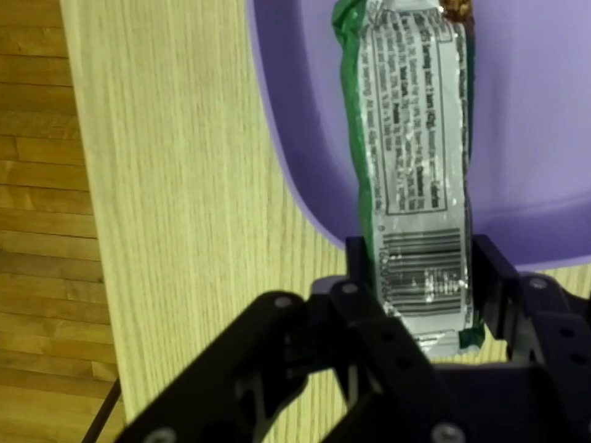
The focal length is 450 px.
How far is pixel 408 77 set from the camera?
136 millimetres

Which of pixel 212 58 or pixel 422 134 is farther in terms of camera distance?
pixel 212 58

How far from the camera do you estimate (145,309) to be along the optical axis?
0.855 ft

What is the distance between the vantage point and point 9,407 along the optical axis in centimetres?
135.1

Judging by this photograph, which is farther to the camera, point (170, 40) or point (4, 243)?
point (4, 243)

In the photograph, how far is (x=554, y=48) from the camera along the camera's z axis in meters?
0.17

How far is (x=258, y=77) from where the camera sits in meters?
0.17

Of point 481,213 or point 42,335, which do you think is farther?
point 42,335

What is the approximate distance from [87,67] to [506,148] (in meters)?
0.20

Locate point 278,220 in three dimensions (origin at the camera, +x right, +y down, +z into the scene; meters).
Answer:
(-0.008, -0.001, 0.227)

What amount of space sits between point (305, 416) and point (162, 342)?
9.3 cm

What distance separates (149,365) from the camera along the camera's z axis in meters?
0.27

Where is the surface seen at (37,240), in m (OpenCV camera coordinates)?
(-0.622, 0.045, 1.154)

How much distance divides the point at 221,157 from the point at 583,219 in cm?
16.8

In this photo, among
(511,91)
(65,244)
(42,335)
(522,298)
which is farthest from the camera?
(42,335)

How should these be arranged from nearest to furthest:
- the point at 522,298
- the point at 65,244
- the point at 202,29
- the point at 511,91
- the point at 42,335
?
1. the point at 522,298
2. the point at 511,91
3. the point at 202,29
4. the point at 65,244
5. the point at 42,335

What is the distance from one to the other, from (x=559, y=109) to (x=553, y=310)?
0.12 meters

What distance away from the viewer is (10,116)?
1.06 metres

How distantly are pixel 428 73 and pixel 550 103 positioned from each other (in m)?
0.08

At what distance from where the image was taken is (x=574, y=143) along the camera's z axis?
0.18m

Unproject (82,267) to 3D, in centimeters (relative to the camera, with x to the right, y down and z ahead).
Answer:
(-51.6, 11.2, 115.2)

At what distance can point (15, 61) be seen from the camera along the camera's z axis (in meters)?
1.02

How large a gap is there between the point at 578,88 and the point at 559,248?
0.220ft
